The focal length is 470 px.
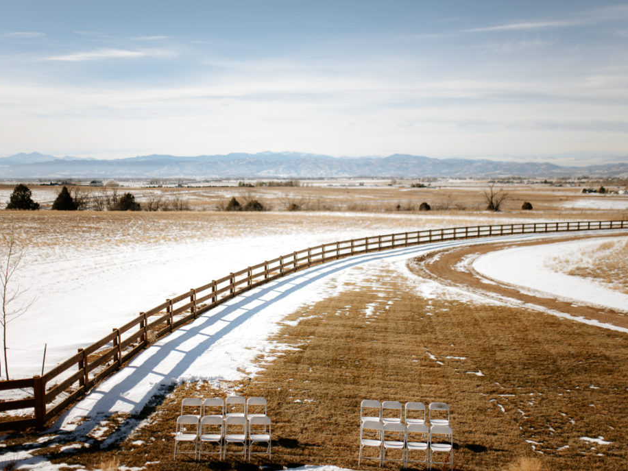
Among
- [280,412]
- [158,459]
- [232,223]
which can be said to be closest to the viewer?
[158,459]

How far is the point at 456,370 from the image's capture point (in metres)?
13.0

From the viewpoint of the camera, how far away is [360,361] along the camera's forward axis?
44.7 feet

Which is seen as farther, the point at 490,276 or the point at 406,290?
the point at 490,276

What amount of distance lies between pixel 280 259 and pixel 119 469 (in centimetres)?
1924

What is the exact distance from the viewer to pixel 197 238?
45.0m

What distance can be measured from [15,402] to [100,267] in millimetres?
21656

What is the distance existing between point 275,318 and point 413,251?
72.1ft

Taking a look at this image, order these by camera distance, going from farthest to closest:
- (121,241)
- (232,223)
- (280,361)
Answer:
(232,223)
(121,241)
(280,361)

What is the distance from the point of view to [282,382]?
12.0 m

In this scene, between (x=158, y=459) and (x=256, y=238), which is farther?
(x=256, y=238)

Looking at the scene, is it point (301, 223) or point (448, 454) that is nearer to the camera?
point (448, 454)

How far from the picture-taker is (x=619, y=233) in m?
50.9

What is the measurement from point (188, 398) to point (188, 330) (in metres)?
7.64

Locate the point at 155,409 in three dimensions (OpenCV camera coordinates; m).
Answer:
(-3.50, 3.86, 10.37)

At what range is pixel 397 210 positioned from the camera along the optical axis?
79.1 m

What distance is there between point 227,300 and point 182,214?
156 feet

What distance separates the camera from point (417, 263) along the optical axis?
32323 mm

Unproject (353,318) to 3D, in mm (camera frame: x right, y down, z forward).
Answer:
(1537, 3240, 18305)

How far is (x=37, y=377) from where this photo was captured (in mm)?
9506

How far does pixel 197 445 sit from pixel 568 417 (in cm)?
799

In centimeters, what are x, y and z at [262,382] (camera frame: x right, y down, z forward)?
(-131, 376, 1201)

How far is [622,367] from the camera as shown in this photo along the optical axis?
44.3 ft
